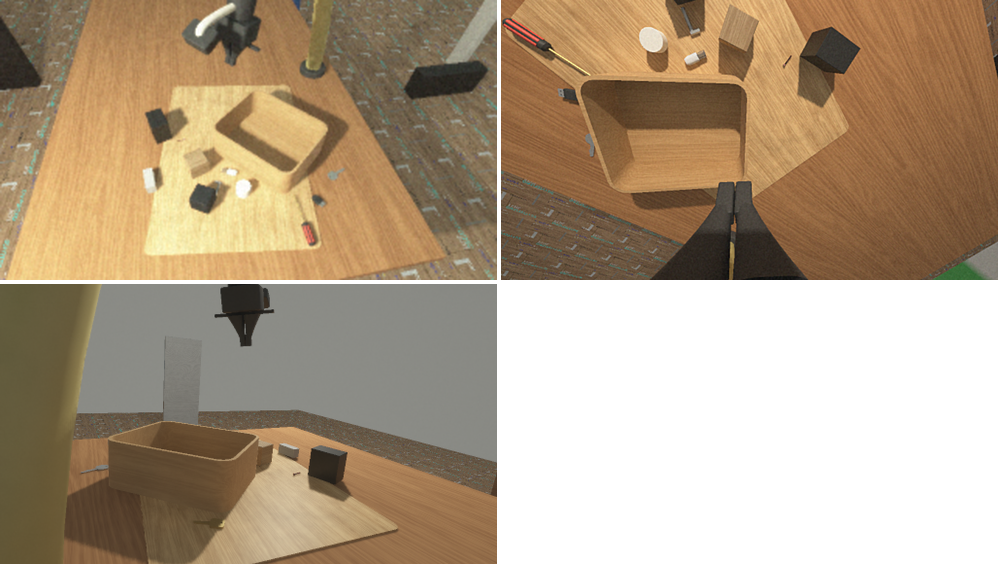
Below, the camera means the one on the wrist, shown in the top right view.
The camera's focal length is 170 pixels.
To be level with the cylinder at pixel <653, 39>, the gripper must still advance 9.6 inches.
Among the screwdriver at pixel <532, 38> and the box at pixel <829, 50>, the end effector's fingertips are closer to the box.
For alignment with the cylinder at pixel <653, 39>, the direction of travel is left.
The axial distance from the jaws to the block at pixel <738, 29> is 9.6 inches.
